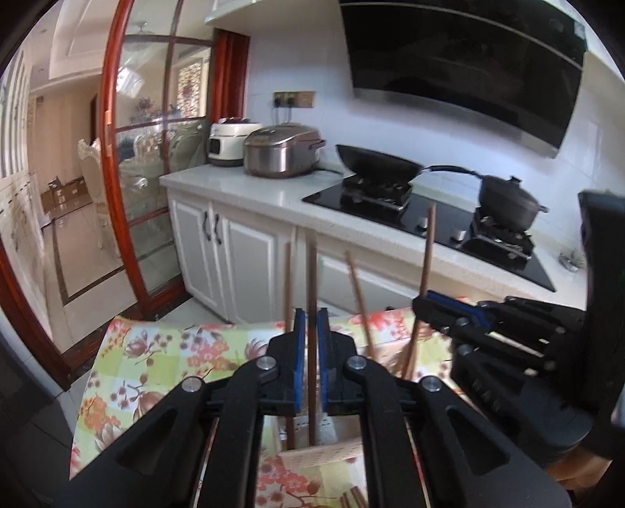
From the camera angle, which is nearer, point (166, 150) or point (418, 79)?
point (418, 79)

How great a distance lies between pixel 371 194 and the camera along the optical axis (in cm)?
75.8

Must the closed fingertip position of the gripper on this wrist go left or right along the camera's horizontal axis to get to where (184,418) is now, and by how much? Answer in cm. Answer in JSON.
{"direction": "left", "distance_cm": 3.5}

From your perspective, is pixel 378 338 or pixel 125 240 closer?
pixel 378 338

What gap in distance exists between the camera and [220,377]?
0.306 metres

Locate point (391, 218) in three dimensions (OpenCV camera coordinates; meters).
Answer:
(0.223, -0.108, 0.645)

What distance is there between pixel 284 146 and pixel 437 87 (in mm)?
638

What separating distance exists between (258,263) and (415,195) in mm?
674

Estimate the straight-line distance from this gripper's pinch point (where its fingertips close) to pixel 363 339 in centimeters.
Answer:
30.2

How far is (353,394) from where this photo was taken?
0.221 feet

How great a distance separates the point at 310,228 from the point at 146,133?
3.447 ft

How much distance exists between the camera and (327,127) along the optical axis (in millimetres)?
1061

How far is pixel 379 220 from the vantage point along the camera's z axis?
618 mm

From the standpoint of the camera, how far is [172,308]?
1327 millimetres

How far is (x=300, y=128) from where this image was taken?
902 millimetres

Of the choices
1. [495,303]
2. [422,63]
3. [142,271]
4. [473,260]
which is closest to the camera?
[495,303]

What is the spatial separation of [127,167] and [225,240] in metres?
0.700

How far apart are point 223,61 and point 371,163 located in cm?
118.4

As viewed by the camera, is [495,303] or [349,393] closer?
[349,393]

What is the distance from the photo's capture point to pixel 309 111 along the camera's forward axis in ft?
3.501

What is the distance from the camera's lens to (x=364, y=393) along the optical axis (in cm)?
6.6

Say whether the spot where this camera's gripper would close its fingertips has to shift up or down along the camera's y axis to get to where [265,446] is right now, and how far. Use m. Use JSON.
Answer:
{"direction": "down", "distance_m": 0.200}

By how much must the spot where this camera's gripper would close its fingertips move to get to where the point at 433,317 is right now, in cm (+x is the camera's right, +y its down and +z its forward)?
(8.0, 0.5, 1.0)

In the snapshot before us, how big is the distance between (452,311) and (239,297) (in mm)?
987

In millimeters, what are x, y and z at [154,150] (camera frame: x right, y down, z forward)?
(-834, -565, 989)

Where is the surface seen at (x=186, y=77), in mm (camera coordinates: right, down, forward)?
(-702, -1013, 936)

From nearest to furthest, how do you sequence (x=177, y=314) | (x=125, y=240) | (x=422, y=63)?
(x=422, y=63)
(x=125, y=240)
(x=177, y=314)
